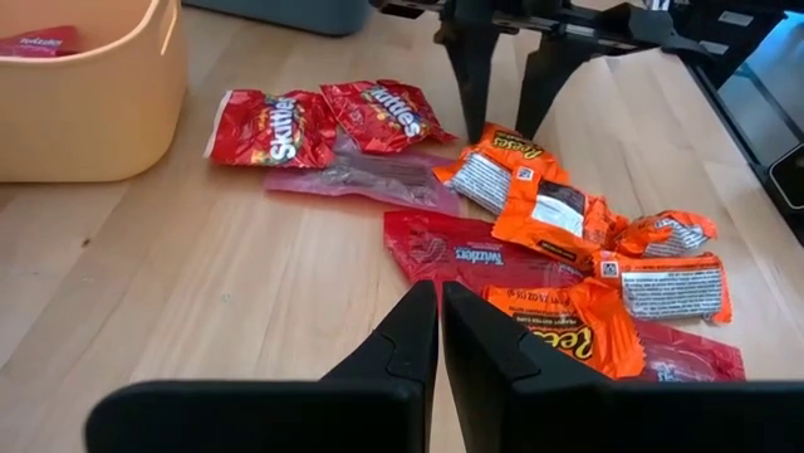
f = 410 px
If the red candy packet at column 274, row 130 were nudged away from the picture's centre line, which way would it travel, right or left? Left.
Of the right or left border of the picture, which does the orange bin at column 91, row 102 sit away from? Right.
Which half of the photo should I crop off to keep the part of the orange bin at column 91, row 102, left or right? Right.
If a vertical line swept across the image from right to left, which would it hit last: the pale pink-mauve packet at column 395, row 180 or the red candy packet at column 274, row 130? The red candy packet.
